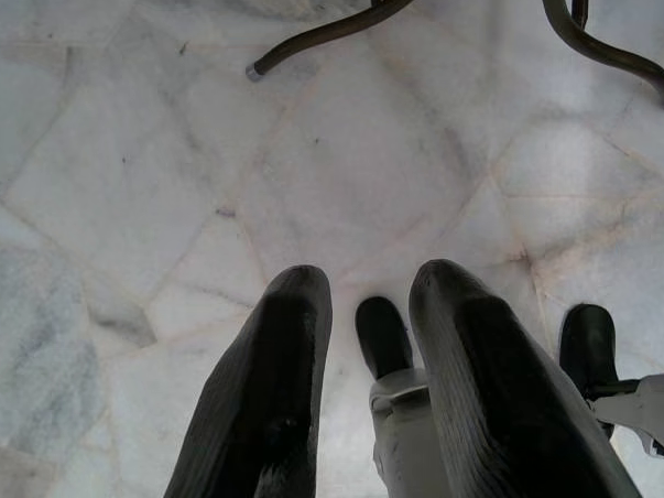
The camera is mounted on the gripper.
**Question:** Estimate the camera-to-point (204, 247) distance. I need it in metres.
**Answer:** approximately 0.716 m

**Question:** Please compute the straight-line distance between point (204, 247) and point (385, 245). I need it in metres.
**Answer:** approximately 0.291 m

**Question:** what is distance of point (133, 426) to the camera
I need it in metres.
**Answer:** approximately 0.709 m

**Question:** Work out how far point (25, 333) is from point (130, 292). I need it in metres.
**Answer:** approximately 0.194 m

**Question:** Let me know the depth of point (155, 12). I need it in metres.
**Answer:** approximately 0.755 m

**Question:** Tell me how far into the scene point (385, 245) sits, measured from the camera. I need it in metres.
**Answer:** approximately 0.685 m

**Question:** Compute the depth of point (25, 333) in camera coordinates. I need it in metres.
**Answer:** approximately 0.736 m

